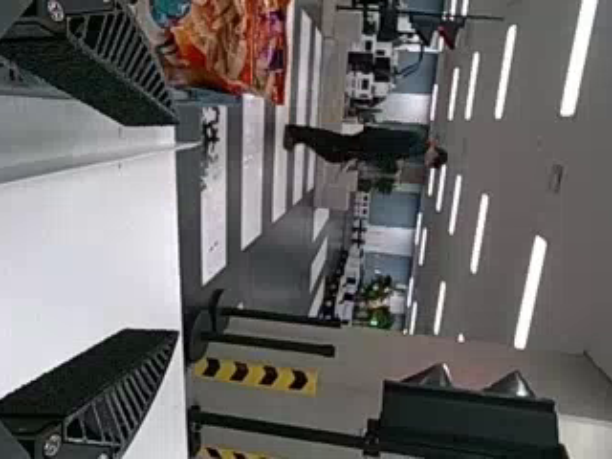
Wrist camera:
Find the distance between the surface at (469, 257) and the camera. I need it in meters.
approximately 6.892 m
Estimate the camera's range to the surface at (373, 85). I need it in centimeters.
approximately 899.3 cm
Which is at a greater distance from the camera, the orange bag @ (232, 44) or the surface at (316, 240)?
the surface at (316, 240)
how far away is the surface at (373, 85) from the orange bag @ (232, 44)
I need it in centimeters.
approximately 925.4 cm
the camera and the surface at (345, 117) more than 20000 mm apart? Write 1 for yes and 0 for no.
0
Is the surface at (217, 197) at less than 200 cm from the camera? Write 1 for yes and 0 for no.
0
